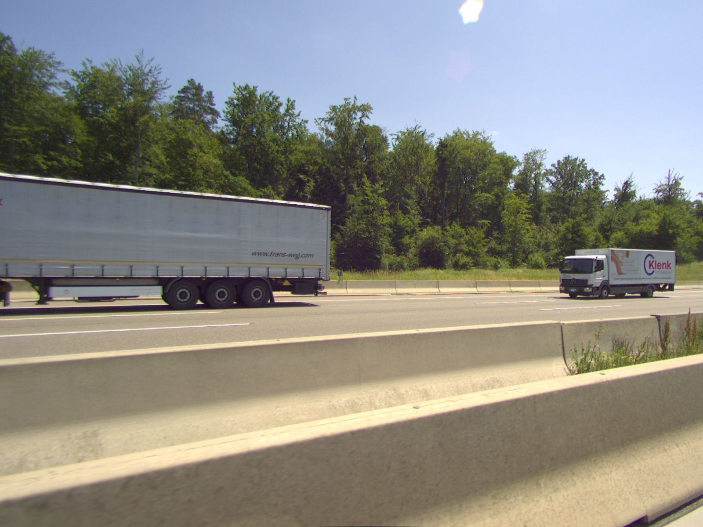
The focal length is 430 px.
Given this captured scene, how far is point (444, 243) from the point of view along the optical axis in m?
57.8

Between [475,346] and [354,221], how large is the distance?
14215mm

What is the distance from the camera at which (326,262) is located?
59.4 feet

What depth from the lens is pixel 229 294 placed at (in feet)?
53.6

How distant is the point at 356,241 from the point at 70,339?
1175cm

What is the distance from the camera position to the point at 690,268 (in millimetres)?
69695

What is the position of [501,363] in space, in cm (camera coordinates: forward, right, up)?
(496, 176, -112)

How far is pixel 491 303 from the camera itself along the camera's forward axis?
61.6ft

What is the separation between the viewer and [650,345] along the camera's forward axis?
592cm

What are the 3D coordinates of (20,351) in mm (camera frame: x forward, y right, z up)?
(7327, -5395, -1391)

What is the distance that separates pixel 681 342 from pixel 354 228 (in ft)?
44.5

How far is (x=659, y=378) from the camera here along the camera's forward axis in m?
2.95

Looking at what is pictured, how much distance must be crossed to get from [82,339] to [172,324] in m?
2.32

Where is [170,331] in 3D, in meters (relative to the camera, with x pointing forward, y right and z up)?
(9.82, -4.01, -1.45)

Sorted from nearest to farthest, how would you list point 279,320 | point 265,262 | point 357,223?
1. point 279,320
2. point 265,262
3. point 357,223

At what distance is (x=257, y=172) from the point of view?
65.7 metres

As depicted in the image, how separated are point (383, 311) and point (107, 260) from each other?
30.0ft

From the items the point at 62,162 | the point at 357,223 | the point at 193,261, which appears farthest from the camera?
the point at 62,162

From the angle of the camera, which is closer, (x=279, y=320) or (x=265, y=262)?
(x=279, y=320)

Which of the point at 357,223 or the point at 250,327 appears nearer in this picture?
the point at 250,327

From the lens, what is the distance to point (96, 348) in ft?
25.0

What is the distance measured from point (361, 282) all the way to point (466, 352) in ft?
71.3

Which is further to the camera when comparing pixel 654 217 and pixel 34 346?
pixel 654 217
